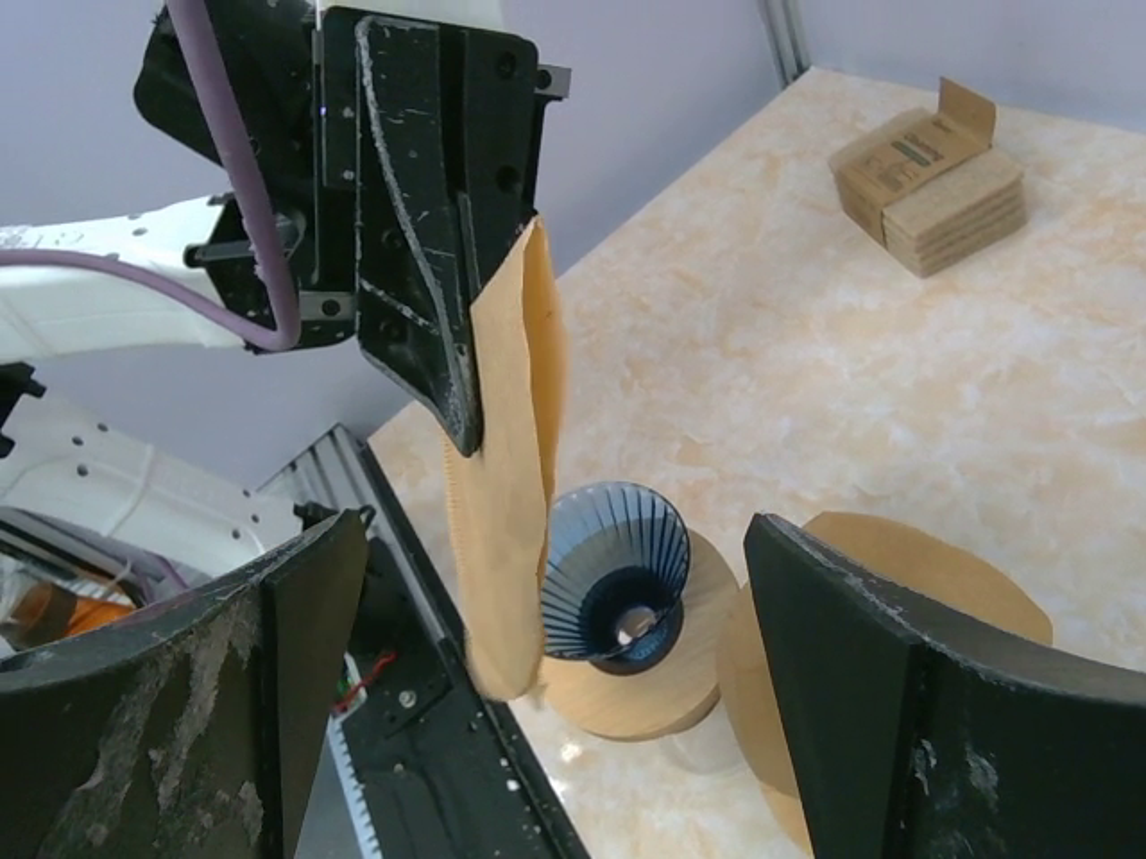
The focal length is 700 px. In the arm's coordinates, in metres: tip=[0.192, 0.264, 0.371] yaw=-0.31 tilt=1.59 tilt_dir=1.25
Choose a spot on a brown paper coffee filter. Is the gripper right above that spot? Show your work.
Brown paper coffee filter: pixel (892, 550)
Going straight down, the gripper lands at: (717, 721)
Offset right in the image ~ 0.071 m
Offset up in the image ~ 0.048 m
Image right, in the arm's axes = (cos(yaw), sin(yaw)) = (cos(-0.31), sin(-0.31)) = (0.952, -0.305)
Image up, in the arm's axes = (-sin(yaw), cos(yaw)) = (0.305, 0.952)
Move = offset right * image right + offset up * image up = 0.071 * (0.952, -0.305) + 0.048 * (0.305, 0.952) = (0.082, 0.024) m
New position = tip + move = (0.192, 0.264) + (0.082, 0.024) = (0.274, 0.288) m
Length of the move = sqrt(0.082**2 + 0.024**2) = 0.085 m
Lined up (within 0.02 m)? 0.085 >= 0.02, so no
